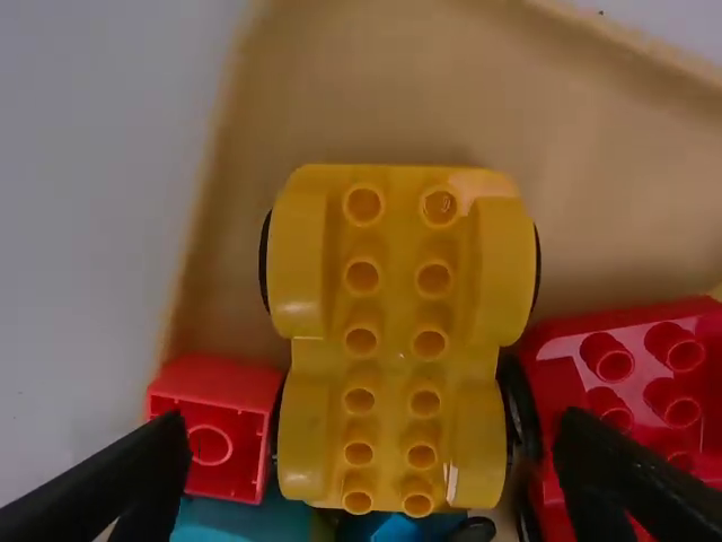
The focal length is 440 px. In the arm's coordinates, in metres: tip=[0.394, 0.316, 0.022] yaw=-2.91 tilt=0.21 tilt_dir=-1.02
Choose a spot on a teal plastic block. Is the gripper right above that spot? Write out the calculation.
Teal plastic block: at (240, 518)
Spot straight below the gripper: (376, 404)
Gap right in the image ≈ -0.037 m
Gap up in the image ≈ -0.035 m
Image right, in the arm's axes = (cos(yaw), sin(yaw)) = (cos(-2.91), sin(-2.91)) = (-0.973, -0.230)
Image up, in the arm's axes = (-sin(yaw), cos(yaw)) = (0.230, -0.973)
Move = gap right × image right + gap up × image up = -0.037 × (-0.973, -0.230) + (-0.035) × (0.230, -0.973) = (0.028, 0.043) m
Target = tip + move = (0.394, 0.316) + (0.028, 0.043) = (0.422, 0.359) m
Length of the move = √(0.028² + 0.043²) = 0.051 m
Lined up (within 0.02 m)? 0.051 ≥ 0.02, so no
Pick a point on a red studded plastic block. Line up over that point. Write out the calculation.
Red studded plastic block: at (643, 390)
Spot straight below the gripper: (376, 404)
Gap right in the image ≈ 0.068 m
Gap up in the image ≈ -0.001 m
Image right, in the arm's axes = (cos(yaw), sin(yaw)) = (cos(-2.91), sin(-2.91)) = (-0.973, -0.230)
Image up, in the arm's axes = (-sin(yaw), cos(yaw)) = (0.230, -0.973)
Move = gap right × image right + gap up × image up = 0.068 × (-0.973, -0.230) + (-0.001) × (0.230, -0.973) = (-0.066, -0.015) m
Target = tip + move = (0.394, 0.316) + (-0.066, -0.015) = (0.328, 0.301) m
Length of the move = √((-0.066)² + (-0.015)²) = 0.068 m
Lined up before the move (within 0.02 m)? 0.068 ≥ 0.02, so no
